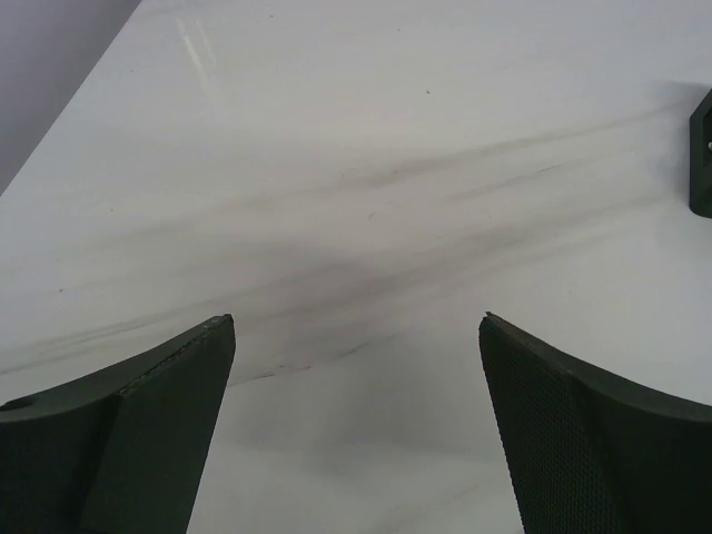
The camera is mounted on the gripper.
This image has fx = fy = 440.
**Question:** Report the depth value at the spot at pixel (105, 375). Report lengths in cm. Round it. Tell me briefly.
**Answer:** That's 9 cm.

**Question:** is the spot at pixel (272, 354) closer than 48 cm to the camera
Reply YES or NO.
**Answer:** YES

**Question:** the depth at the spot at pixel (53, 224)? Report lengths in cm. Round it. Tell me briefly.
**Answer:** Looks like 26 cm.

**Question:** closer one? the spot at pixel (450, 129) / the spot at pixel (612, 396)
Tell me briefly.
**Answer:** Pretty sure it's the spot at pixel (612, 396).

